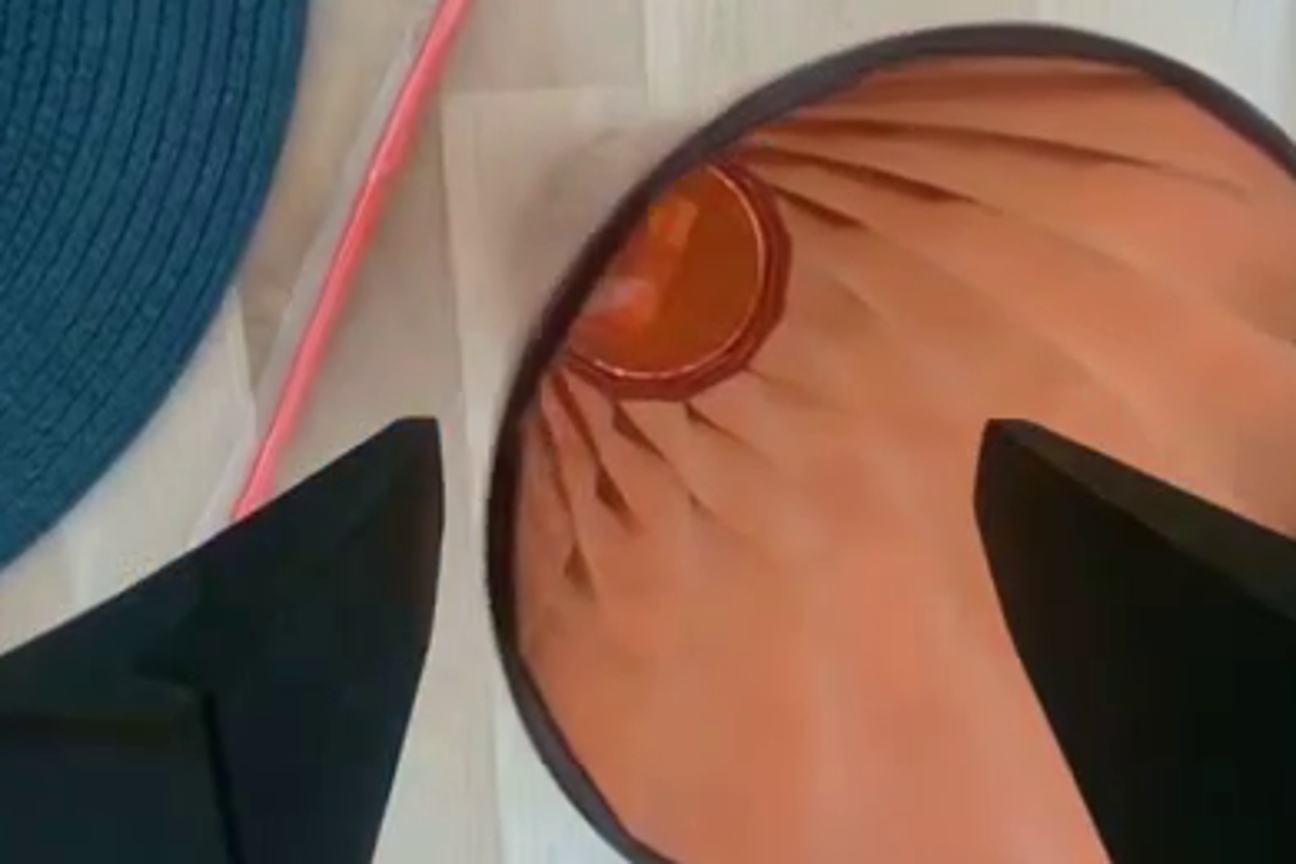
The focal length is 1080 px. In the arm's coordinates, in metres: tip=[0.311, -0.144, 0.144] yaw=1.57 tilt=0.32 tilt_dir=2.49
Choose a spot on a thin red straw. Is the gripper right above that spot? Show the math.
Thin red straw: pixel (403, 98)
Going straight down, the gripper lands at: (514, 310)
Error right in the picture ≈ -0.025 m
Error up in the picture ≈ 0.049 m
Picture right, in the arm's axes = (cos(yaw), sin(yaw)) = (cos(1.57), sin(1.57)) = (0.001, 1.000)
Picture up, in the arm's axes = (-sin(yaw), cos(yaw)) = (-1.000, 0.001)
Move = error right · picture right + error up · picture up = -0.025 · (0.001, 1.000) + 0.049 · (-1.000, 0.001) = (-0.049, -0.025) m
New position = tip + move = (0.311, -0.144) + (-0.049, -0.025) = (0.262, -0.169) m
Distance to move = √((-0.049)² + (-0.025)²) = 0.055 m
Lined up (within 0.02 m)? 0.055 ≥ 0.02, so no
